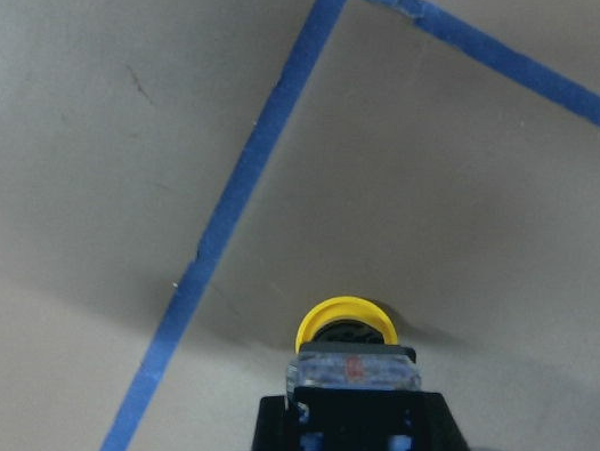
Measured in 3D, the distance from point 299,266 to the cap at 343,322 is one inch.
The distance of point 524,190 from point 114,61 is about seven inches.
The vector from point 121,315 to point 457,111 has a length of six inches.
